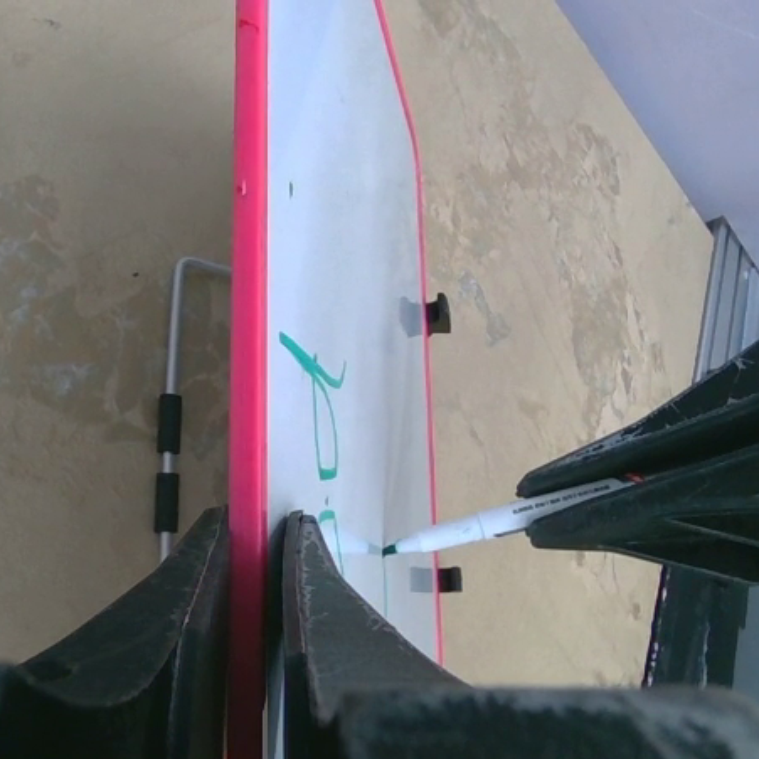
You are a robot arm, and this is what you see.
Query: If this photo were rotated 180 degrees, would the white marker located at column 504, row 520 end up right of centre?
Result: no
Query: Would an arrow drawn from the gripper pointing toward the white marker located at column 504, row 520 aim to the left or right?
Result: right
